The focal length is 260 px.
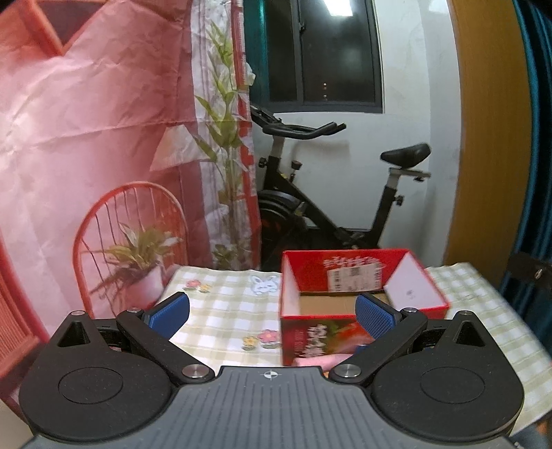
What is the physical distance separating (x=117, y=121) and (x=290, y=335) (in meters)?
0.596

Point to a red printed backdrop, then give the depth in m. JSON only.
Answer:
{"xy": [86, 138], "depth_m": 0.423}

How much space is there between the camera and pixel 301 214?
129.0 centimetres

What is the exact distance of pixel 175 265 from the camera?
0.773m

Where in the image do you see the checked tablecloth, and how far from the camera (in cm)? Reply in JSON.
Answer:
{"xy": [221, 311], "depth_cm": 59.9}

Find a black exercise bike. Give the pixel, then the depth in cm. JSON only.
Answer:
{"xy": [311, 210], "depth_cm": 129.6}

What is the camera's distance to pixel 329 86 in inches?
53.91

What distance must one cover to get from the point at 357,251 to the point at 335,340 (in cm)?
24.3

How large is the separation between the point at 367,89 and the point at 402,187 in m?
0.619

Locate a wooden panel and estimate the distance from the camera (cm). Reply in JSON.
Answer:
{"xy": [483, 138], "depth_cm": 60.3}

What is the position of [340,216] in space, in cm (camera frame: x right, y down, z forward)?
(41.2, -10.6, 151.2)

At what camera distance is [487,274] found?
74.9cm

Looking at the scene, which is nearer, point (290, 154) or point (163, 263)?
point (163, 263)

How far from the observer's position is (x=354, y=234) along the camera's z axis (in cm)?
112.1

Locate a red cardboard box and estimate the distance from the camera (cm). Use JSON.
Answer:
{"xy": [345, 273], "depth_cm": 60.0}

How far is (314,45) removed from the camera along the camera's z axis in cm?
129.9

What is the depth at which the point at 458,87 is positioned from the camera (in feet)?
2.175

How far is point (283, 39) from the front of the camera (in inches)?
53.69

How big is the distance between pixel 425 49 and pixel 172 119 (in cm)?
135.9

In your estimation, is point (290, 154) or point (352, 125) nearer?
point (352, 125)

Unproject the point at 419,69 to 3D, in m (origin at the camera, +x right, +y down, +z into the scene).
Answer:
(0.808, -0.900, 1.029)

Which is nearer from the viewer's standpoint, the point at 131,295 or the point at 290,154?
the point at 131,295
